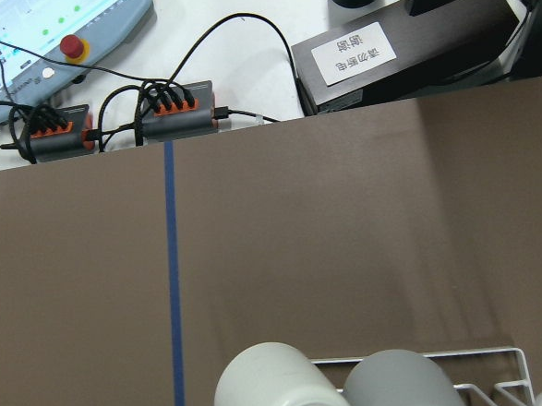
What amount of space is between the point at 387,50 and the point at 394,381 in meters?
0.346

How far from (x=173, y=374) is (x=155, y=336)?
0.038 metres

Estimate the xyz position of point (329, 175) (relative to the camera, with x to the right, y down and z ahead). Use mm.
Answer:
(55, -26, 405)

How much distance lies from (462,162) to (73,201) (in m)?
0.386

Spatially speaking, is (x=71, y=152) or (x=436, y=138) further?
(x=71, y=152)

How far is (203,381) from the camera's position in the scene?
0.385 m

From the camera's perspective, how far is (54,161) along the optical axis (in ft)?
1.511

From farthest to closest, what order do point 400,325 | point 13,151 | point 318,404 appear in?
point 13,151
point 400,325
point 318,404

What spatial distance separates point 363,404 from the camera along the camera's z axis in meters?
0.243

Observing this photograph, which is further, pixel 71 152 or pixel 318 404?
pixel 71 152

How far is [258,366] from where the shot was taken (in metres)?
0.267

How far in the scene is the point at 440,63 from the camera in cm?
46.4

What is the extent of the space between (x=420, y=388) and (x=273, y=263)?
0.188 meters

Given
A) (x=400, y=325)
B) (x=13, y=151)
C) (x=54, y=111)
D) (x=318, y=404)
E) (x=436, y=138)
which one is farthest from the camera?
(x=13, y=151)

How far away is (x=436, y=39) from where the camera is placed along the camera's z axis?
45.2cm

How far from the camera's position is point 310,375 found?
9.56 inches

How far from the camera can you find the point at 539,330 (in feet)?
1.140

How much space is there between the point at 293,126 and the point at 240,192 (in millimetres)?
83

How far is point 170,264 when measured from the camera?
41.5 centimetres

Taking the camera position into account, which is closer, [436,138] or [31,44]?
[436,138]

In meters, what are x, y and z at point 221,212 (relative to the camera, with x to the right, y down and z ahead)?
(-0.049, 0.009, 0.416)

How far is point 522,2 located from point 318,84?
0.908 ft

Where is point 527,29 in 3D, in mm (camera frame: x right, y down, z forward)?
(286, -193, 475)
